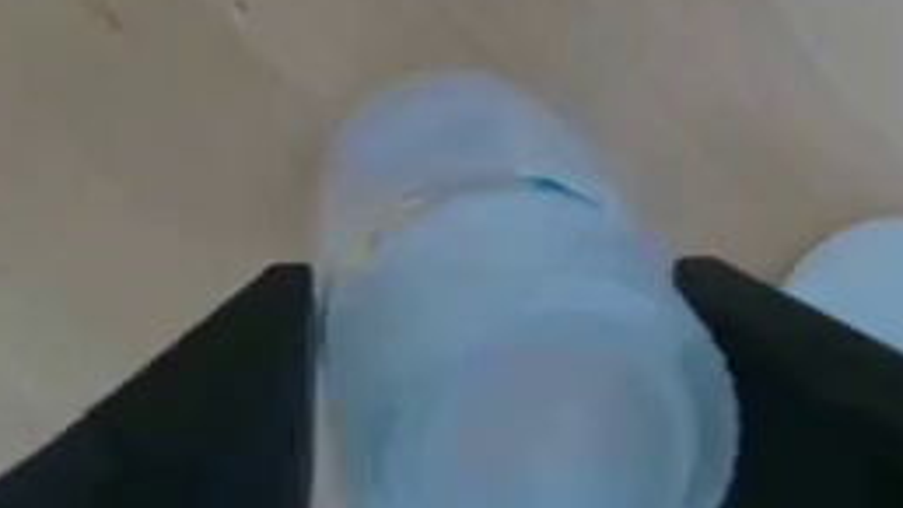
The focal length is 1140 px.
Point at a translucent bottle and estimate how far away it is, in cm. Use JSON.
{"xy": [530, 401], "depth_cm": 8.5}
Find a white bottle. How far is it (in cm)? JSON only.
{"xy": [897, 275], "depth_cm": 15.4}
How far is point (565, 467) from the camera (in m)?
0.086
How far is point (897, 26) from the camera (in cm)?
15.3
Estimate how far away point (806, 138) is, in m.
0.155
